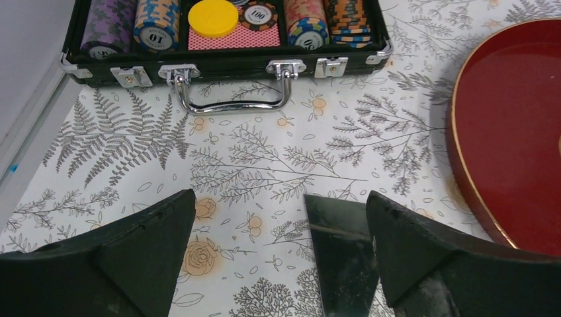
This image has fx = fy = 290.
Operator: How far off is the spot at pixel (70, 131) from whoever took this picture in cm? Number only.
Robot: 26.2
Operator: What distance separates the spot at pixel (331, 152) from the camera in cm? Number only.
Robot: 26.3
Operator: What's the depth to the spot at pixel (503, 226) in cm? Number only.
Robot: 24.0
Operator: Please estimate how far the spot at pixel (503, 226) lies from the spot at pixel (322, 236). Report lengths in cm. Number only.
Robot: 15.6
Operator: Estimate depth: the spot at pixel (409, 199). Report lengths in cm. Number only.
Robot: 24.8
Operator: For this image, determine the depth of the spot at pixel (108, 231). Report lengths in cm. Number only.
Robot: 8.9
